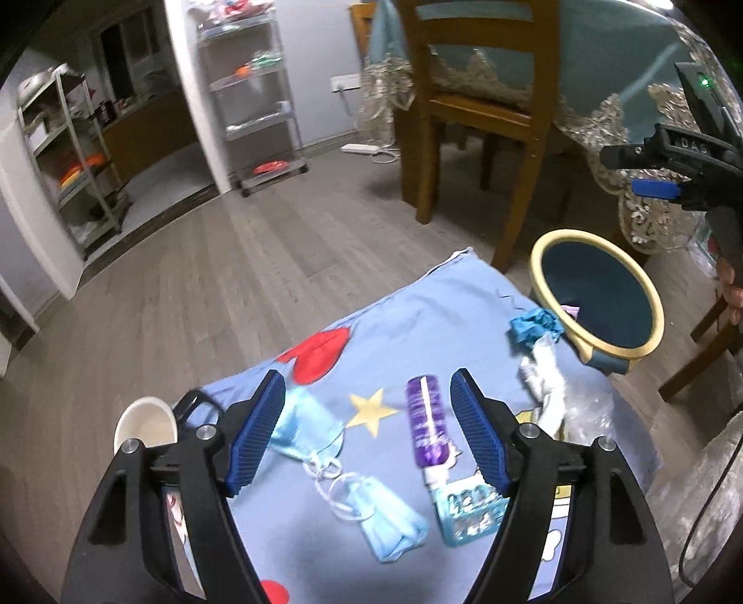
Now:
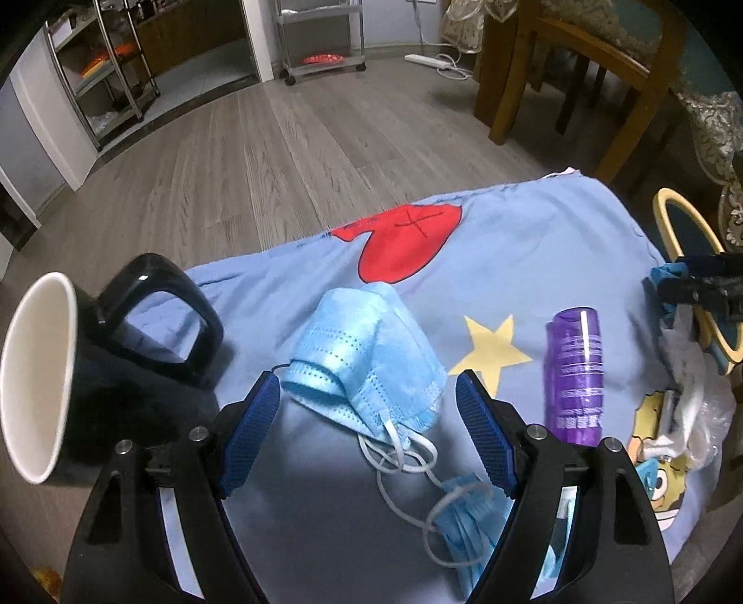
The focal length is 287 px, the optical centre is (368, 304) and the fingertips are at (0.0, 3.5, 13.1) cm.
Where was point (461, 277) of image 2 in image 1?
[351, 372]
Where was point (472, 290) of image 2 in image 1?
[358, 378]
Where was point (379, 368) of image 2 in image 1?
[301, 426]
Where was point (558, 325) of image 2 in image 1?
[410, 388]
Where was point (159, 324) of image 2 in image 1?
[193, 418]
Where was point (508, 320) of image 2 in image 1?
[379, 392]
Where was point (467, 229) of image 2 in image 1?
[355, 341]
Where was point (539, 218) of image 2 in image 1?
[408, 317]
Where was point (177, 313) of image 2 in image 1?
[204, 411]
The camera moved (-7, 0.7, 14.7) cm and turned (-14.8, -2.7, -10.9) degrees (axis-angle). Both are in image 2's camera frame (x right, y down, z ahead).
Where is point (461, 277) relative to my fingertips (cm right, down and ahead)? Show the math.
Same point in image 1: (351, 372)
Lens distortion: small
With the camera's turn undone = (351, 372) rotated by (14.8, 2.7, 10.9) degrees = (360, 294)
Disparity in x = 360 − 461 = -101 px
Pixels from centre = 360 − 368 = -8 px
Depth = (focal length × move right − pixels from centre × move ahead) / disparity = (287 × (-7) − (-8) × 14.7) / (-101) = (-2009 − (-117.6)) / (-101) = -1891.4 / (-101) = 18.7 cm
Right of the camera ≈ 6.3 cm
Down from the camera ≈ -1.8 cm
From the fingertips = (right, down, depth) − fingertips = (6.3, -1.8, 18.7) − (0.0, 3.5, 13.1) = (6.3, -5.3, 5.6) cm
Would closing now pinch that exact spot? no
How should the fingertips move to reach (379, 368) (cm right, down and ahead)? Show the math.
Same point in image 1: (301, 426)
Lens distortion: too large to triangulate
Estimated depth ≈ 12.6 cm
Right of the camera = (x − centre x) × depth / focal length = (379 − 368) × 12.6 / 287 = 0.5 cm
Down from the camera = (y − centre y) × depth / focal length = (368 − 304) × 12.6 / 287 = 2.8 cm
From the fingertips = (right, down, depth) − fingertips = (0.5, 2.8, 12.6) − (0.0, 3.5, 13.1) = (0.5, -0.7, -0.5) cm
Would closing now pinch that exact spot? yes
